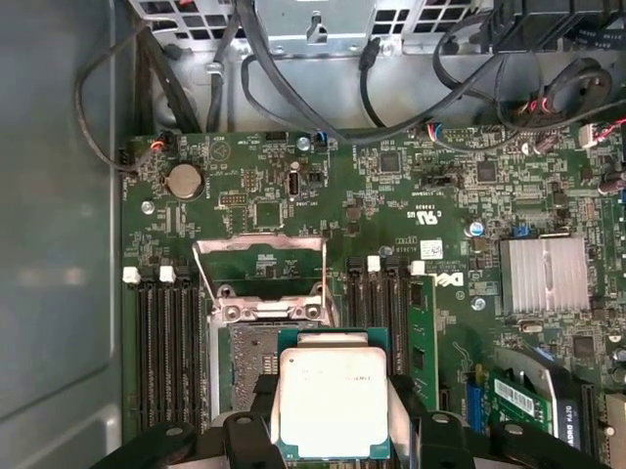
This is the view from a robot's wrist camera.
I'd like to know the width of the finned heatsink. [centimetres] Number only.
4.6
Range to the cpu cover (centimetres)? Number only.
23.0
